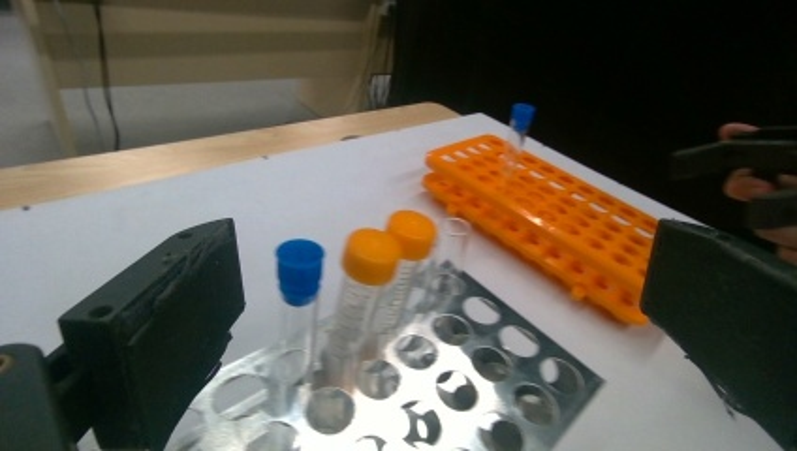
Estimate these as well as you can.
The orange cap at pixel x=373, y=254 sits, compared with the orange rack at pixel x=576, y=232, to the left in the photo.
the location of the blue cap at pixel x=299, y=252 relative to the orange rack at pixel x=576, y=232, in camera left/right, up/down, forward/back: 18.4cm left, 0.4cm down and 20.9cm back
the depth move for the orange cap at pixel x=373, y=254 to reach the orange rack at pixel x=576, y=232, relative to the camera, is farther
